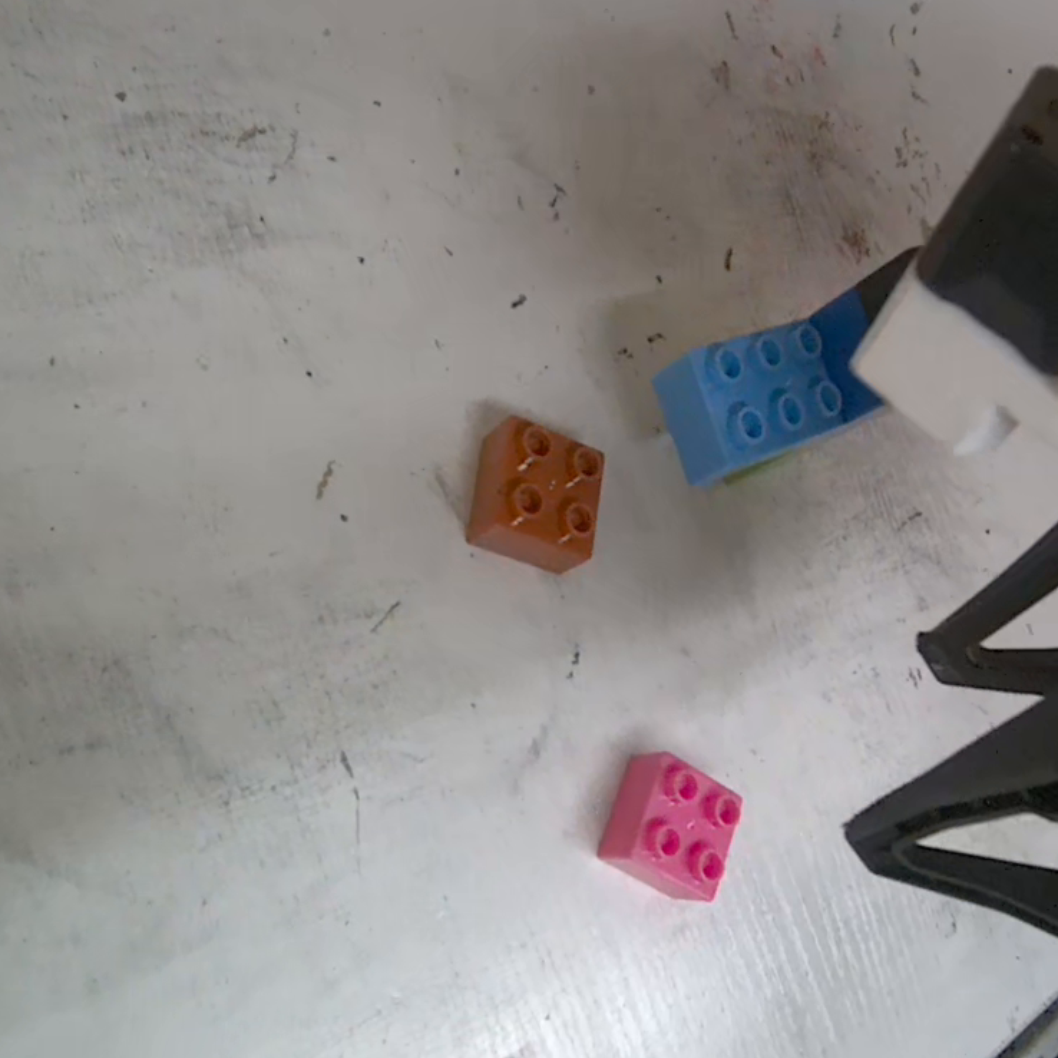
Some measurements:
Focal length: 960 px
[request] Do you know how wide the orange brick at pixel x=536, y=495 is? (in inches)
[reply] 1.4 in
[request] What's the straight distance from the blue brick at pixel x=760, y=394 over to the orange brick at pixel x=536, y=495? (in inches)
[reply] 2.6 in
